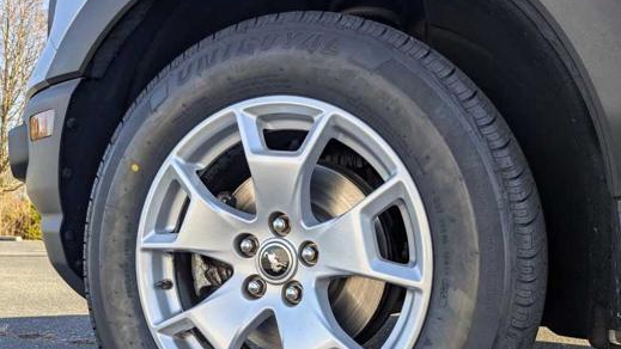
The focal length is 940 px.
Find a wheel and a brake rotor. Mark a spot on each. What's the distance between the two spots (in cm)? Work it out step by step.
Wheel: at (315, 257), depth ≈ 136.5 cm
Brake rotor: at (348, 289), depth ≈ 148.6 cm
Difference in the image plane ≈ 7.5 cm
Depth difference = 148.6 − 136.5 = 12.1 cm
Distance = √(difference in the image plane² + depth difference²) = √(7.5² + 12.1²) = 14.2 cm
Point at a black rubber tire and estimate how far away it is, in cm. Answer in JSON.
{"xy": [462, 245], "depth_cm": 126.5}
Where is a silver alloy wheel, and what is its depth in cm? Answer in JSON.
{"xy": [335, 246], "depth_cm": 134.6}
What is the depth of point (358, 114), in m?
1.34
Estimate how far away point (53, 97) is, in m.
1.57
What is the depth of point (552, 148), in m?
1.40
